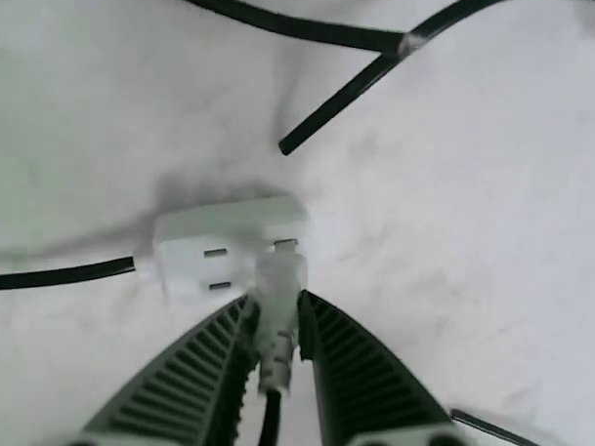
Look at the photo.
How far back from the lens is the spot at pixel x=343, y=73 in inches?
4.7 inches
How far back from the lens is the white bench at x=469, y=181 in inches?
5.3 inches
How far back from the lens is the white rectangular plastic outlet block at x=210, y=241 in inches?
5.2 inches
